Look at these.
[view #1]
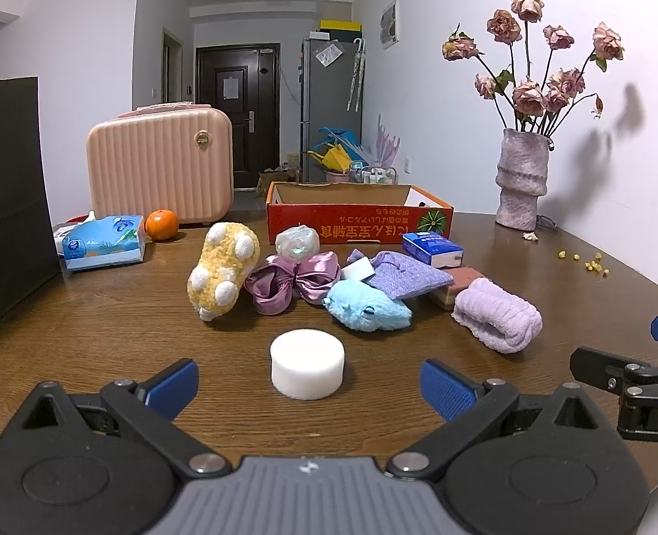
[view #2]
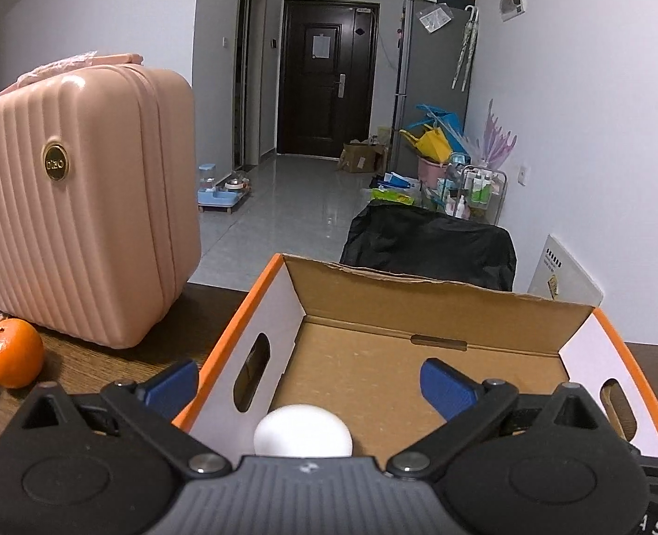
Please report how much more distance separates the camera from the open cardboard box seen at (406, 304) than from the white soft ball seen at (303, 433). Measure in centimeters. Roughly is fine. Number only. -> 12
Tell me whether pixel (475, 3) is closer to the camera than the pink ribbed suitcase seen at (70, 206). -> No
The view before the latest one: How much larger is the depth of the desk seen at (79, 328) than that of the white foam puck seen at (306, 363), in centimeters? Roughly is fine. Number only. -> 7
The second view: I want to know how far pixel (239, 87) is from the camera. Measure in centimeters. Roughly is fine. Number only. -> 303
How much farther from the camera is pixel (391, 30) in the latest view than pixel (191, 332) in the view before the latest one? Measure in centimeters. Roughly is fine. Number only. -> 314
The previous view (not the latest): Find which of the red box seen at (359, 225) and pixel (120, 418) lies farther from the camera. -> red box seen at (359, 225)
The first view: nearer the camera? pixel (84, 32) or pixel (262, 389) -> pixel (262, 389)
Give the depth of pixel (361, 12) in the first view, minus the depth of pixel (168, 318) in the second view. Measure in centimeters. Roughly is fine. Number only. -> 237
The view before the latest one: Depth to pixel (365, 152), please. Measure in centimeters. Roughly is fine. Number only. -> 289
